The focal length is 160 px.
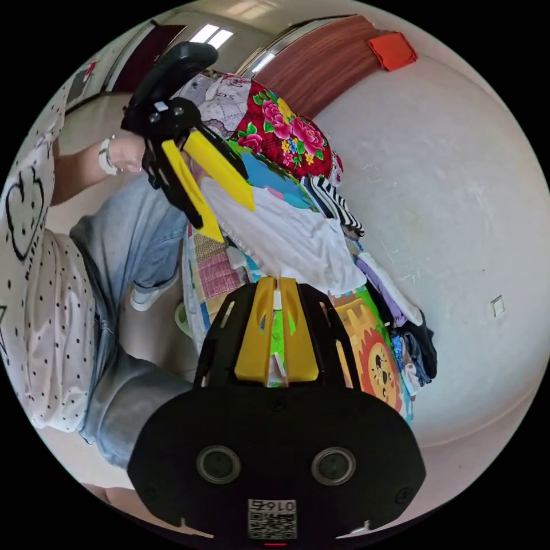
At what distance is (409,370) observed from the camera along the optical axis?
0.61m

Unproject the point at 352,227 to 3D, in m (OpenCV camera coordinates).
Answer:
(0.472, -0.323, 0.914)

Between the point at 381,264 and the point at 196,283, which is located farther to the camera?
the point at 381,264

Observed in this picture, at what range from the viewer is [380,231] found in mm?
1082

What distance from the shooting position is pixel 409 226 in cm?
91.5

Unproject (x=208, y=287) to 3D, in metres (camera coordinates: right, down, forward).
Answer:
(-0.138, 0.017, 0.310)

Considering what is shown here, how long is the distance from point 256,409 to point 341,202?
1.30 metres

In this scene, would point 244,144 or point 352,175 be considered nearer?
point 244,144

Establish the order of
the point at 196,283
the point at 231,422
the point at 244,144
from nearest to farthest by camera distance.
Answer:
the point at 231,422 → the point at 196,283 → the point at 244,144

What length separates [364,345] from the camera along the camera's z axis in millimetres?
488

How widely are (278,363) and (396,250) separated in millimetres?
1228

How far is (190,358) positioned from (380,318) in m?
1.04

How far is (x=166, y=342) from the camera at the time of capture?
26.57 inches

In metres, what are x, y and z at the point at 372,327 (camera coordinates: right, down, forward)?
(0.414, 0.208, 0.610)

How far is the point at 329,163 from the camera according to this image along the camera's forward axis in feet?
3.31

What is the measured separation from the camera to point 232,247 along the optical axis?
32.6cm

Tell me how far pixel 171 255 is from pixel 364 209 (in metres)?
1.37

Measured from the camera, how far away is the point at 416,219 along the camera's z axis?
86.9cm

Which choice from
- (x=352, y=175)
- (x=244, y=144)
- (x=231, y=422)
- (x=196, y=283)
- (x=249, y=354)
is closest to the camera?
(x=231, y=422)

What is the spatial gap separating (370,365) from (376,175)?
1.38 metres

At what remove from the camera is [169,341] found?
27.01 inches

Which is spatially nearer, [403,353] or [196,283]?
[196,283]

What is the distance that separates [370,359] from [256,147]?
1077 millimetres
